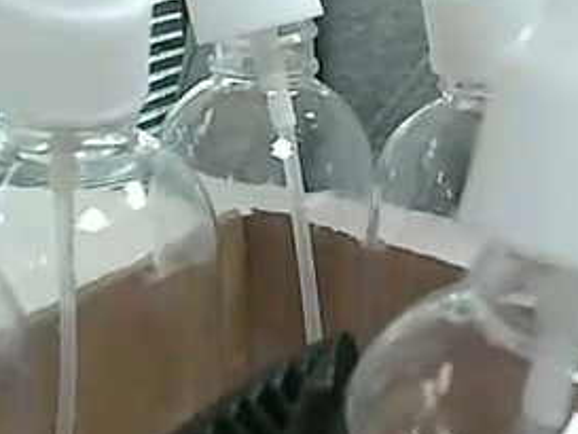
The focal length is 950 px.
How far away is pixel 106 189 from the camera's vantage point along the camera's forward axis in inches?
5.95

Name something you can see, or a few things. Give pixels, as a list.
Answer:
- box wall (244,282)

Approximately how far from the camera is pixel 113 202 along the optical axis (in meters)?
0.153

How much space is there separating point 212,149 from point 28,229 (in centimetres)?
4.4

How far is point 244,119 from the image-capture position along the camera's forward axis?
180 mm

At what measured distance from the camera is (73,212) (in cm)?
15.1

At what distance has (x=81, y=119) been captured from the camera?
0.140 m

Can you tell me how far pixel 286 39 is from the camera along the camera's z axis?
6.88 inches

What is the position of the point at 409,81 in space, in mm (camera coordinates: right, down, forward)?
(55, -62, 434)

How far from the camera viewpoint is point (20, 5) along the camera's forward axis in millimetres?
133

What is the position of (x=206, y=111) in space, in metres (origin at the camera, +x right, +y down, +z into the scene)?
(-0.015, -0.020, 0.182)

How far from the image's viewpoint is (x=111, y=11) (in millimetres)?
135
